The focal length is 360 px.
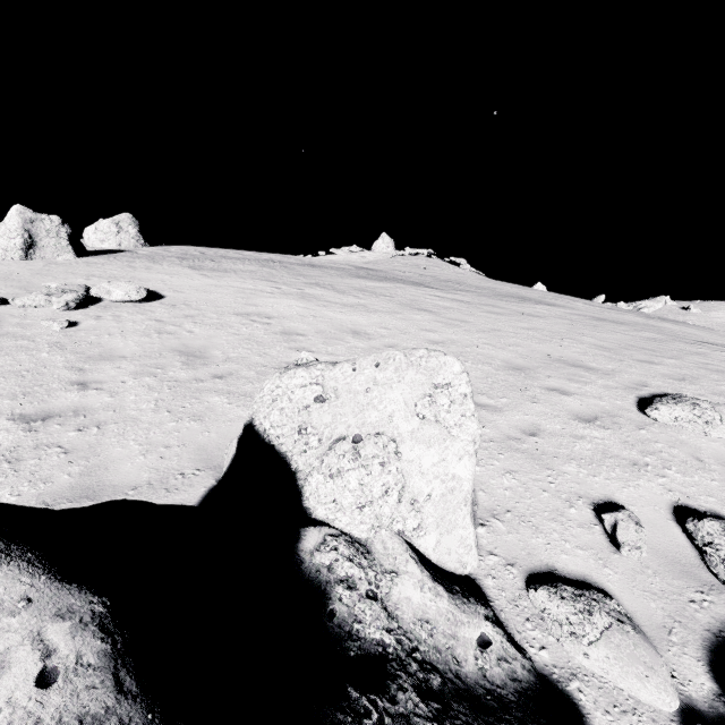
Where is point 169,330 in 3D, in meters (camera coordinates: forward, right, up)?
(9.32, -4.97, 0.83)

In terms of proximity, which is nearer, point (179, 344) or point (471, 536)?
point (471, 536)

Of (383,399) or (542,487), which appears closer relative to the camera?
(383,399)

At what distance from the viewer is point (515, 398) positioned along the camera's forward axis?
23.5 feet

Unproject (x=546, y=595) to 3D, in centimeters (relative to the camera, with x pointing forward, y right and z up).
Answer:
(342, 174, -220)

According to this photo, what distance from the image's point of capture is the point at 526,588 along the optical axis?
3625 mm

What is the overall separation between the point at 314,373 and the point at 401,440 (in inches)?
48.4

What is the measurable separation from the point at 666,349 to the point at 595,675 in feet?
39.4

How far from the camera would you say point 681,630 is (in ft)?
11.0

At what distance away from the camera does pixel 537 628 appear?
3.30m

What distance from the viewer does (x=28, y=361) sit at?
7.29 m

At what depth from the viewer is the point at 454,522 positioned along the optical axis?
362 cm

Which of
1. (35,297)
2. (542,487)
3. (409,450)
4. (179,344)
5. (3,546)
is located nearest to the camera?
(3,546)

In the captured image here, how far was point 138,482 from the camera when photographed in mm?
4574

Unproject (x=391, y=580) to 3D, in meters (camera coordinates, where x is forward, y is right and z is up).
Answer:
(2.96, 0.24, -1.78)

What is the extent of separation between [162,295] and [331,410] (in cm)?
1111

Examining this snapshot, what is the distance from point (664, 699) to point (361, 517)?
265cm

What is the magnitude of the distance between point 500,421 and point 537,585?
3089 millimetres

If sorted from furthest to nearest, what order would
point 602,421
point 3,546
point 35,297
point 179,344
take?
point 35,297 → point 179,344 → point 602,421 → point 3,546

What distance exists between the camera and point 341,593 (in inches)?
107

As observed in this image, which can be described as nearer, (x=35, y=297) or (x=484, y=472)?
(x=484, y=472)

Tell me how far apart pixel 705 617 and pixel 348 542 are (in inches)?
139

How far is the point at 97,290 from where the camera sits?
11078 millimetres
